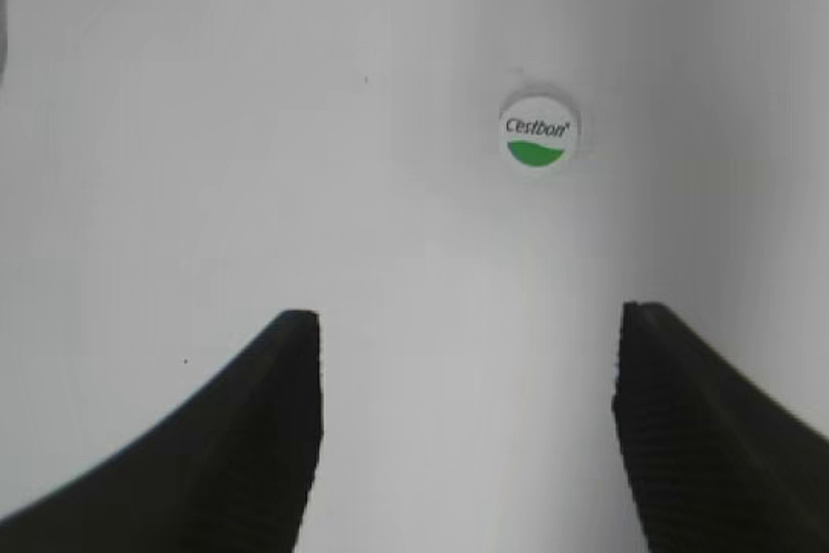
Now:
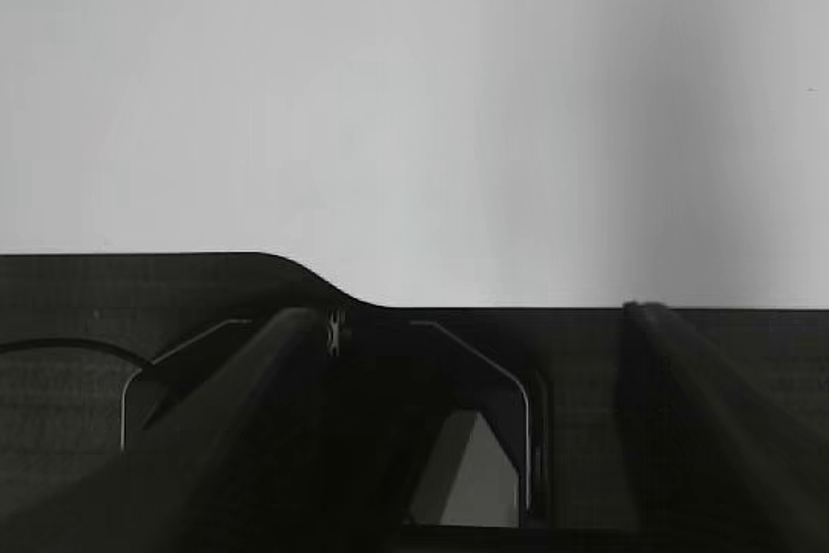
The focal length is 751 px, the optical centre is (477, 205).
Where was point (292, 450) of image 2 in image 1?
on the gripper
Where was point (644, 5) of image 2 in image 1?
[606, 473]
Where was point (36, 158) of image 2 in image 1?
out of view
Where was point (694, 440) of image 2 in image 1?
on the gripper
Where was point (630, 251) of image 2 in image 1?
out of view
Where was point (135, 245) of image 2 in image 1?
out of view
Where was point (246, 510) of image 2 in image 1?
on the gripper
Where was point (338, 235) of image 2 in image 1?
out of view
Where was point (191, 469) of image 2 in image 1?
on the gripper
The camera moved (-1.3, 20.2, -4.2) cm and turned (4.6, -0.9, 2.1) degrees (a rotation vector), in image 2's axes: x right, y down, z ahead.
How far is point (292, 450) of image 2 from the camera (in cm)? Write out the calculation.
Same point in image 1: it moves with the camera, so can't triangulate
Depth ≈ 10.3 cm
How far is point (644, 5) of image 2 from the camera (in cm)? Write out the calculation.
Same point in image 1: (606, 473)
Lens distortion: small
Corrected for the turn = (606, 473) rotated by (-4.6, 0.9, -2.1) degrees = (634, 539)
Disparity in y = 539 - 5 = 534 px
Pixels from centre = 539 - 205 = 334 px
Depth = (focal length · move down - pixels from centre · move ahead) / disparity = (751 · 20.2 - 334 · (-4.2)) / 534 = (15170.2 - (-1402.8)) / 534 = 16573 / 534 = 31.0 cm
